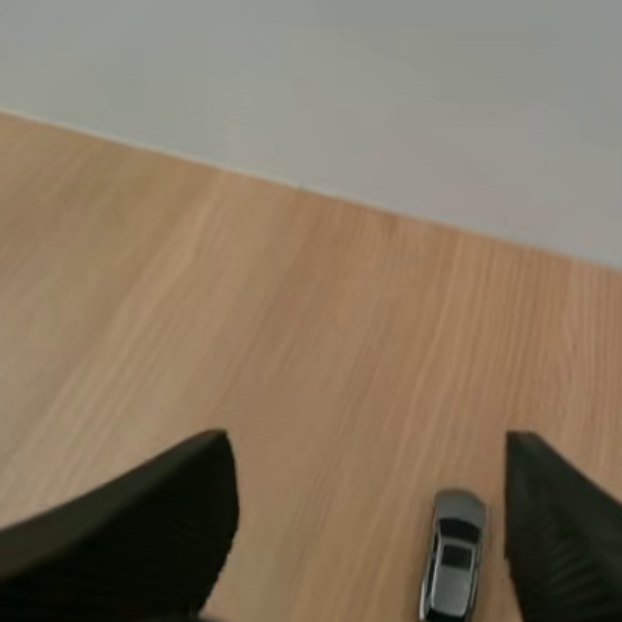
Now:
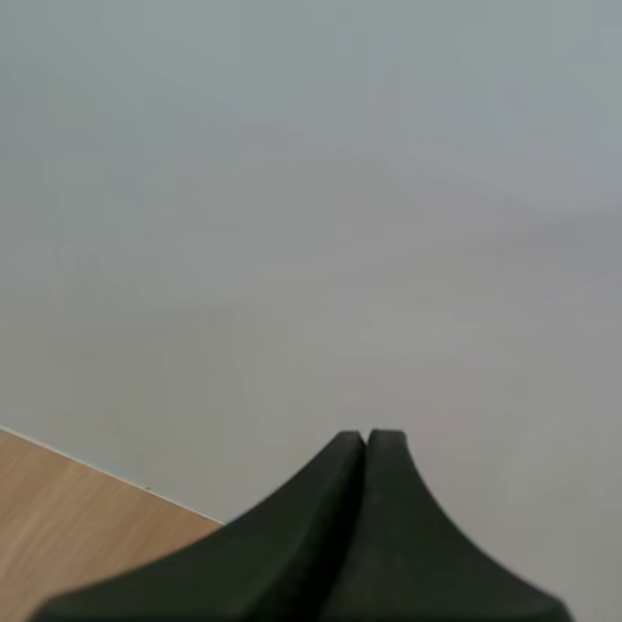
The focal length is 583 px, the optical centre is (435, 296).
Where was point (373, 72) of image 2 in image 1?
out of view
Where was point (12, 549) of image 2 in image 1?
[191, 241]
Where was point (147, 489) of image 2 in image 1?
[301, 184]
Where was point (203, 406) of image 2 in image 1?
[364, 31]
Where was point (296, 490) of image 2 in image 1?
on the gripper
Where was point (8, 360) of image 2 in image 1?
[136, 37]
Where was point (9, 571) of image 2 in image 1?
[196, 258]
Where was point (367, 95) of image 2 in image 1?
out of view
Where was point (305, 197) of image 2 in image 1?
out of view
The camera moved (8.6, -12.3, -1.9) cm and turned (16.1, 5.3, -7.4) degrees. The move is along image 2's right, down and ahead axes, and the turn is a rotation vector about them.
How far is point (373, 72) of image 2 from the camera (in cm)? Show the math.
Match in image 1: out of view, so can't triangulate
Depth by eye ≈ 20.4 cm
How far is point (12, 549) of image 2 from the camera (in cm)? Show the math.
Match in image 1: (191, 241)
Lens distortion: small
With the camera's turn undone = (191, 241) rotated by (-16.1, -5.3, 7.4) degrees = (122, 371)
Shift in y = 371 - 549 = -178 px
Pixels from centre = 371 - 296 = 75 px
Depth = (focal length * move down - pixels from centre * move ahead) / shift = (583 * (-12.3) - 75 * (-1.9)) / (-178) = (-7170.9 - (-142.5)) / (-178) = -7028.4 / (-178) = 39.5 cm
